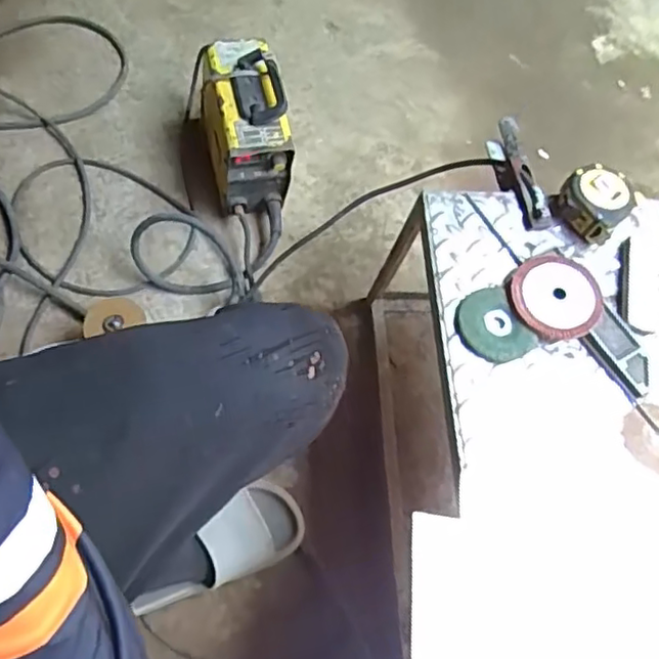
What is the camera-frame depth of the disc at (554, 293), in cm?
71.8
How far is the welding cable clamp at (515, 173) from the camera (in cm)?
82.0
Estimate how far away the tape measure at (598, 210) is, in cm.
77.0
